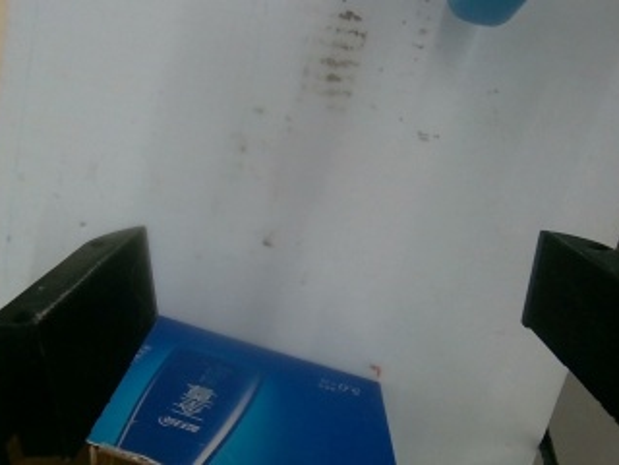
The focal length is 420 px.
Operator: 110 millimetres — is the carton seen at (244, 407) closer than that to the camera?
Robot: No.
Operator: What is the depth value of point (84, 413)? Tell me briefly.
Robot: Around 73 millimetres.
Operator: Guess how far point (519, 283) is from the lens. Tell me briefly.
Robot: About 327 millimetres.
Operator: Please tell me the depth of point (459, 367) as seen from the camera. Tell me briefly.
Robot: 337 millimetres from the camera.
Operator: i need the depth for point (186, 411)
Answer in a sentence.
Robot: I'd estimate 233 millimetres.
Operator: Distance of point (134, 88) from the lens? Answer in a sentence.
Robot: It's 325 millimetres away.
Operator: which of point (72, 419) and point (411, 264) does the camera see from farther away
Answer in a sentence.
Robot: Point (411, 264) is the farther one.
